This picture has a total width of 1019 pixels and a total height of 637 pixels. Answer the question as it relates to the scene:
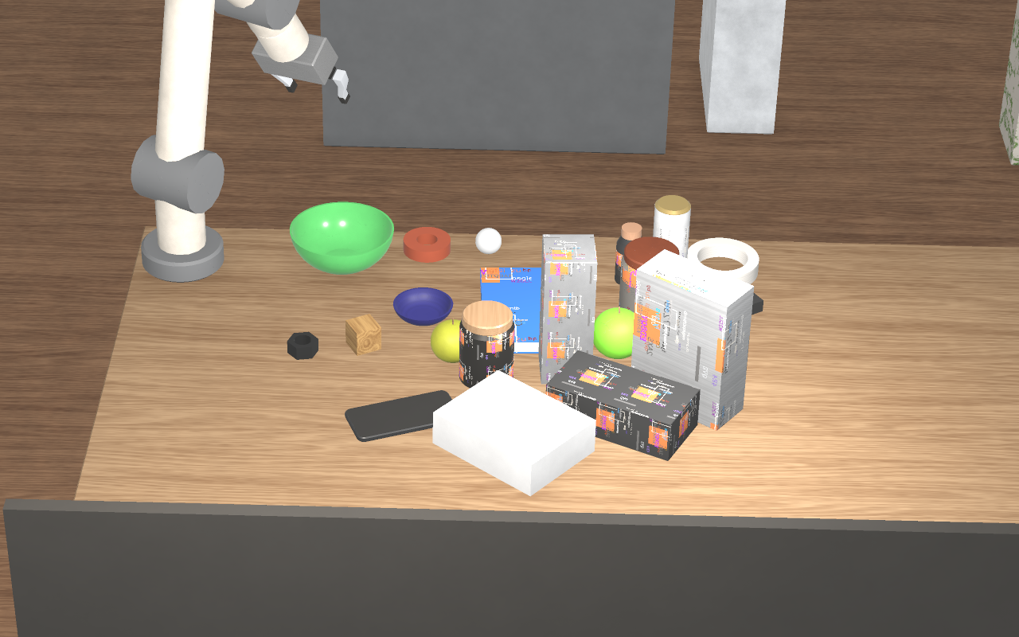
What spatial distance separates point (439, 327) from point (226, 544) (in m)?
0.714

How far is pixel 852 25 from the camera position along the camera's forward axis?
6.204m

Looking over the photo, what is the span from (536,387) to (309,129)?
238.7cm

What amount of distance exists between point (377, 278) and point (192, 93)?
0.395 metres

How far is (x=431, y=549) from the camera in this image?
2830mm

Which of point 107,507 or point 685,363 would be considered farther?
point 685,363

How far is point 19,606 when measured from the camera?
2.887 meters

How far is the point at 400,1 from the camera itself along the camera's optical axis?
17.822ft

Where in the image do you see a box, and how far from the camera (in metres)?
(566,300), 3.365 metres

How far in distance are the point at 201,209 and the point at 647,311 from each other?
703mm

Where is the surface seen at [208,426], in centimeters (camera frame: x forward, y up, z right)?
(334.5, -14.7, -41.1)

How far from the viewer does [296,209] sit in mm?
5410

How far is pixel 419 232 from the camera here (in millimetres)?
3736

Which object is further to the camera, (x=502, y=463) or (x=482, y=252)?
(x=482, y=252)

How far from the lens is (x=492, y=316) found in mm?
3383

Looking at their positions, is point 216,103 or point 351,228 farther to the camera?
point 216,103

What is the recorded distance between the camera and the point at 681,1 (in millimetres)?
6296

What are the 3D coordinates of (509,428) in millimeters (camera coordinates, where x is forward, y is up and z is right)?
(3265, -147, -1)
